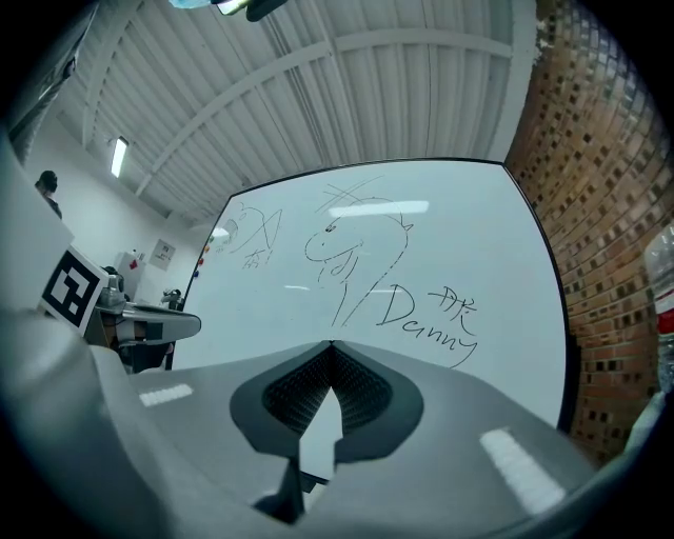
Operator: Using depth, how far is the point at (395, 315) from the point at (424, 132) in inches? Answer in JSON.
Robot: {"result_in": 70.4}
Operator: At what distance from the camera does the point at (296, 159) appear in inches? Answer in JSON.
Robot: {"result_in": 65.5}
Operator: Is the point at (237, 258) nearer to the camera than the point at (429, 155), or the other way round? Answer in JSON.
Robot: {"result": "point at (237, 258)"}
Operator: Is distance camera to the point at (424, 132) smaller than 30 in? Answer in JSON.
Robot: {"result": false}
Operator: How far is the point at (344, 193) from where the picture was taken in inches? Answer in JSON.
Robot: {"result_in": 18.2}
